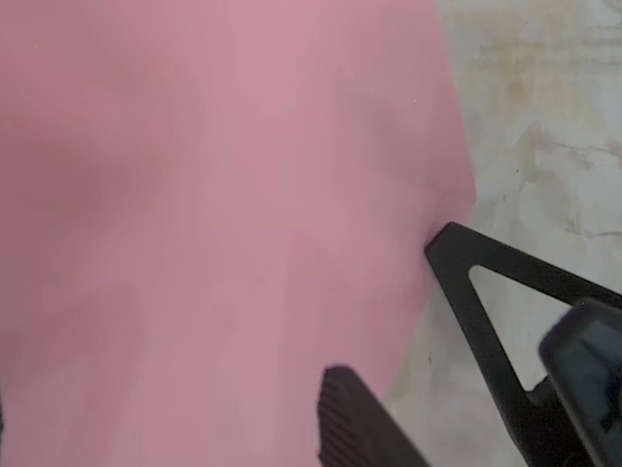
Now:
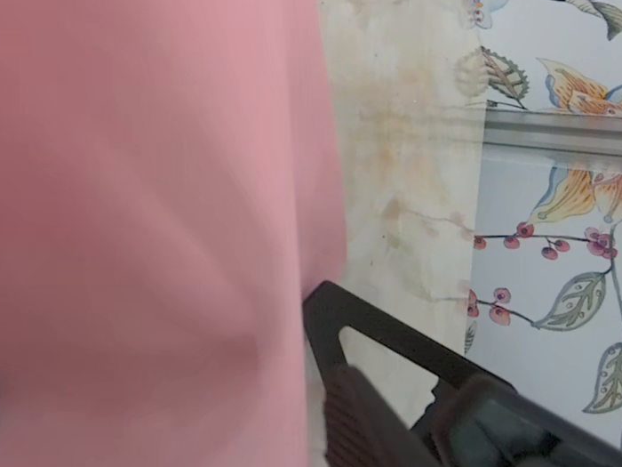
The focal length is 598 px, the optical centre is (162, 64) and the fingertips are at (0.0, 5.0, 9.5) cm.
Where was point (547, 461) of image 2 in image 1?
out of view
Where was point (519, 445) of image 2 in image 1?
out of view
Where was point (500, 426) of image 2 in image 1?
[609, 346]
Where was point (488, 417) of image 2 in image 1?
[594, 338]
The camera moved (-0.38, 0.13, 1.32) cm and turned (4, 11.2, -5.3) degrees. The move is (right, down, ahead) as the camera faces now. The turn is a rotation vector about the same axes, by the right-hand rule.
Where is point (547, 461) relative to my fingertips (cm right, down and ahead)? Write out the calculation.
In image 1: out of view, so can't triangulate
Depth by eye ≈ 10.1 cm
Right of the camera ≈ 6.5 cm
Down from the camera ≈ 6.3 cm
From the fingertips = (right, down, depth) - fingertips = (6.5, 6.3, 10.1) - (0.0, 5.0, 9.5) = (6.5, 1.3, 0.6) cm
Between the fingers? no
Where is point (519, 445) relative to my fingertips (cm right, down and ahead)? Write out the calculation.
In image 1: out of view, so can't triangulate
Depth by eye ≈ 10.3 cm
Right of the camera ≈ 6.2 cm
Down from the camera ≈ 6.2 cm
From the fingertips = (right, down, depth) - fingertips = (6.2, 6.2, 10.3) - (0.0, 5.0, 9.5) = (6.2, 1.2, 0.8) cm
Between the fingers? no
